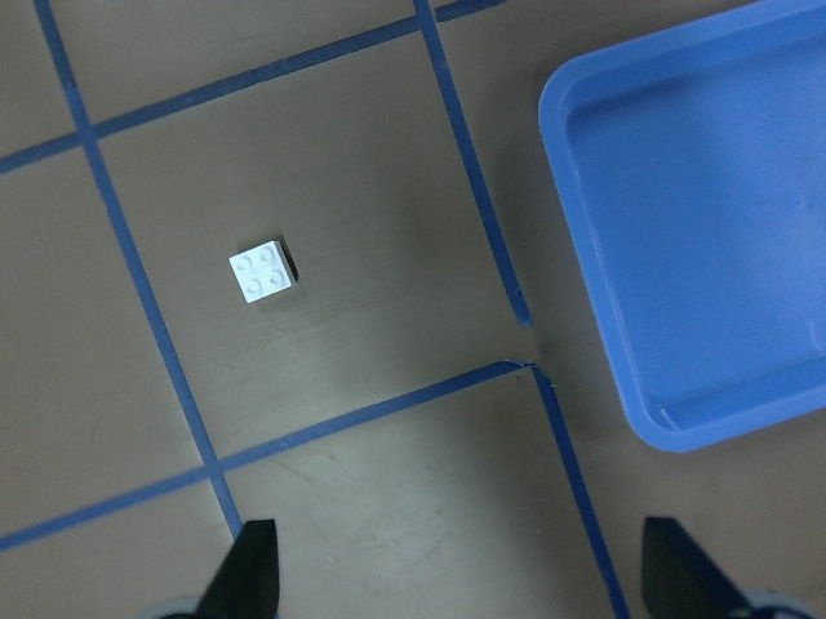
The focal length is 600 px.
- Is the tray @ (671, 433) to your left, gripper-wise? Return a boolean.
= False
- What left-right shift would put the TCP in line with the block @ (263, 274) in cm? No need to be exact.
= left 12
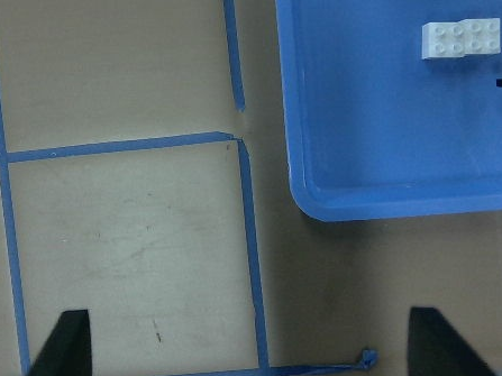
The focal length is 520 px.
- Is the tray @ (388, 138) to your left, gripper-wise? Return a boolean.
= False
- What left-right shift would put the TCP in line with the blocks @ (462, 40) in cm? No need to be exact.
= right 21
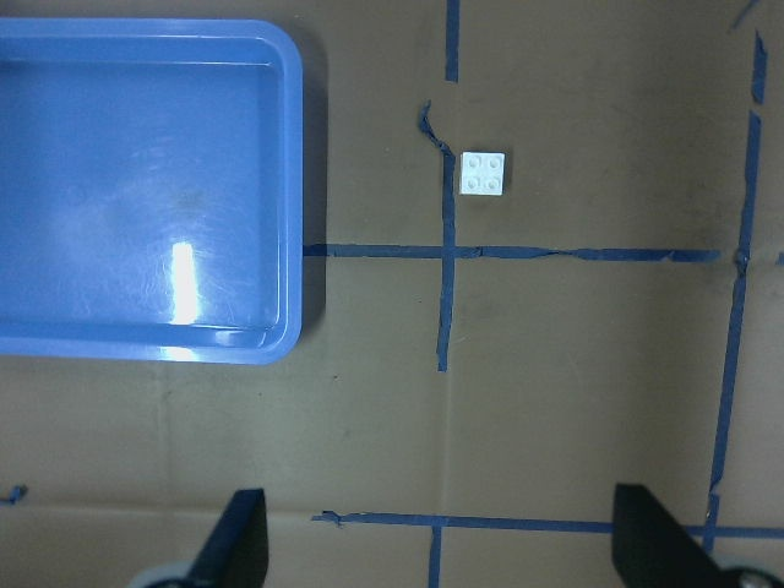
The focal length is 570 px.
- Is the tray @ (295, 184) to your left, gripper-wise? Return a boolean.
= True
